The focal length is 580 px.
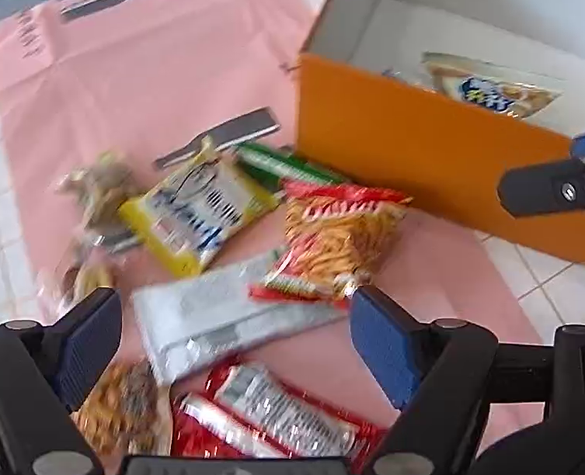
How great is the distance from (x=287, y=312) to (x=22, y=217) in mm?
209

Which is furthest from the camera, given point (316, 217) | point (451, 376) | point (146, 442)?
point (316, 217)

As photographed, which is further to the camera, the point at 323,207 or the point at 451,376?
the point at 323,207

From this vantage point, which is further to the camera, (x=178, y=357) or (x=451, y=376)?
(x=178, y=357)

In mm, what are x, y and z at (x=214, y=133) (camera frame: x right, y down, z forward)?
(-58, -78, 430)

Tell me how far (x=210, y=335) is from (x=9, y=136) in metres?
0.246

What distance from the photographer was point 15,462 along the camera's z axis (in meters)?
0.062

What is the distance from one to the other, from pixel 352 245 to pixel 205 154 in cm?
12.2

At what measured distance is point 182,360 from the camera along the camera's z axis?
1.104 feet

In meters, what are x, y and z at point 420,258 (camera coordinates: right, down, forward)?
(0.086, 0.015, 0.383)

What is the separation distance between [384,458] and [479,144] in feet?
0.926

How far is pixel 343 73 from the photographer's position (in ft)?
1.034

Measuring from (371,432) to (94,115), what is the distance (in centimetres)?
31.6

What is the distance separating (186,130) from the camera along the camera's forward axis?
0.432 m

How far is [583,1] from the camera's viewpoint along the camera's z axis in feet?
1.377

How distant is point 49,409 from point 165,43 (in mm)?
448

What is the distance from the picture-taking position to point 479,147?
1.058 ft

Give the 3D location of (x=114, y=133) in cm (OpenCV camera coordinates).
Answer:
(-13.8, -8.0, 43.1)

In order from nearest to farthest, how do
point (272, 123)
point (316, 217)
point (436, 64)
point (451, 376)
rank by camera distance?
point (451, 376) → point (316, 217) → point (436, 64) → point (272, 123)

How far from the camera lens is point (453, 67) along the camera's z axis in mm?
382

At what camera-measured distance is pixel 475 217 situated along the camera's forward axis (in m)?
0.381

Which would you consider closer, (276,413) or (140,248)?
(276,413)

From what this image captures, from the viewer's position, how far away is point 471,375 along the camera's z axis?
0.088m
